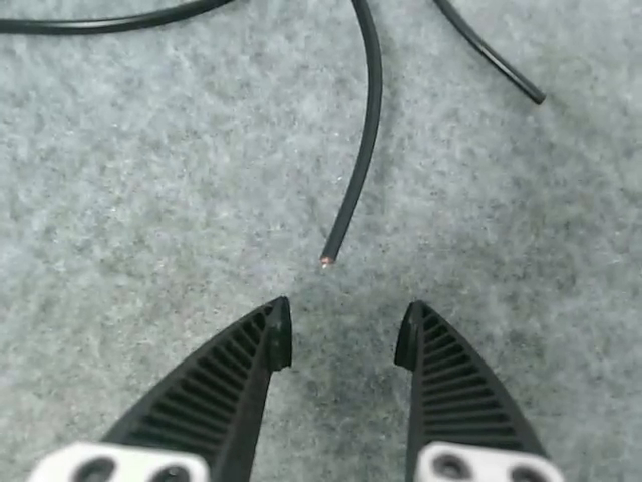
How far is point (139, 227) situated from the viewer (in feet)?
0.449

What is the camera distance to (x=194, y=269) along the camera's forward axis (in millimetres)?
136

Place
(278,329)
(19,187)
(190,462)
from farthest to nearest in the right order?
(19,187)
(278,329)
(190,462)

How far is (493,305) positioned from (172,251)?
0.099 meters

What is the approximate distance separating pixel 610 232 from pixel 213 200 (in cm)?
12.4

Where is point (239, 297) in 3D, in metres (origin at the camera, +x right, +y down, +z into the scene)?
(-0.027, 0.017, 0.136)

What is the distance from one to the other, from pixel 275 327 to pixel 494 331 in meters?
0.069

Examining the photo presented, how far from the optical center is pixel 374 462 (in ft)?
0.435

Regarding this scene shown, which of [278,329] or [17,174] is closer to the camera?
[278,329]

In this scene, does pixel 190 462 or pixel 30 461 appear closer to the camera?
pixel 190 462

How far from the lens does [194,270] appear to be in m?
0.136

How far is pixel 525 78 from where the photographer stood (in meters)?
0.143

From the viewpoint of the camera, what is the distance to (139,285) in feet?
0.444

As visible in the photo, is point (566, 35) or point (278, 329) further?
point (566, 35)

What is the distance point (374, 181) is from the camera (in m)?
0.140

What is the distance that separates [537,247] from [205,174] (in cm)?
10.5

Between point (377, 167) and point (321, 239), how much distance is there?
0.029 meters

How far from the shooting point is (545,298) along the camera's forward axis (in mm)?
139

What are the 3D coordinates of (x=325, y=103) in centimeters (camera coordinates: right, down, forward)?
(-0.2, -4.3, 14.2)

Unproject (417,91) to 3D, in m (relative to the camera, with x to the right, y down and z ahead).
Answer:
(0.028, -0.047, 0.143)

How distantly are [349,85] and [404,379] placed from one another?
0.301ft

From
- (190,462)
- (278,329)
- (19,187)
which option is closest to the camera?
(190,462)

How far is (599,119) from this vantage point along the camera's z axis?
0.474 feet
